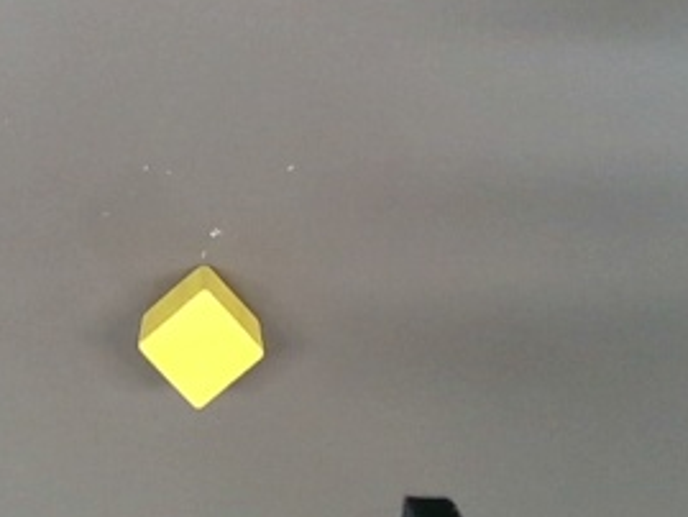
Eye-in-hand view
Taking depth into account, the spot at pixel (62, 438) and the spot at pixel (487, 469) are 255 millimetres apart.
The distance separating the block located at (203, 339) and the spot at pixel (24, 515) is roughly 181 millimetres.
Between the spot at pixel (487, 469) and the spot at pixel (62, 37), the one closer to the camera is the spot at pixel (62, 37).
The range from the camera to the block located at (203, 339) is 525 millimetres.
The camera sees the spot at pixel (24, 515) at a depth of 596 millimetres.
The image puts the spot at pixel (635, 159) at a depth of 586 millimetres.
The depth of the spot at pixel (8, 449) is 583 millimetres.
